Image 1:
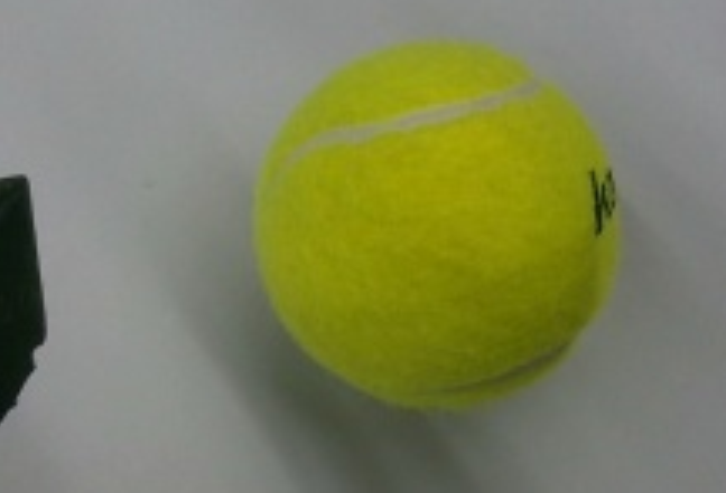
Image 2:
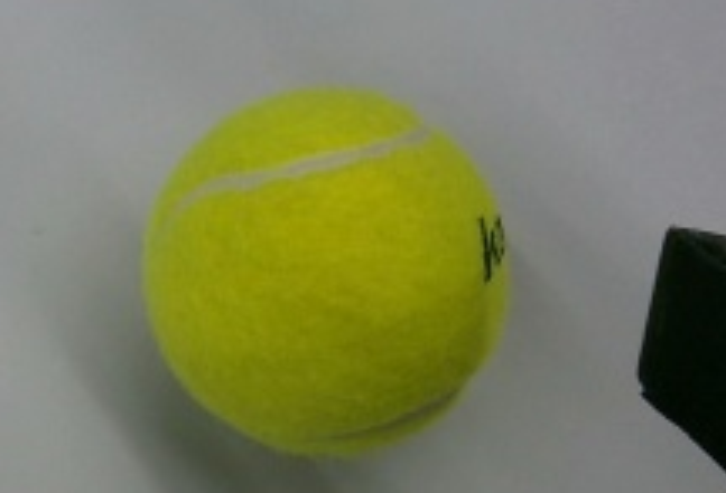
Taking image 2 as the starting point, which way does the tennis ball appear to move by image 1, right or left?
right
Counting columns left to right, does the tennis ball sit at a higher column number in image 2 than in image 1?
no
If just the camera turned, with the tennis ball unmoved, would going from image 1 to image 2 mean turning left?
no
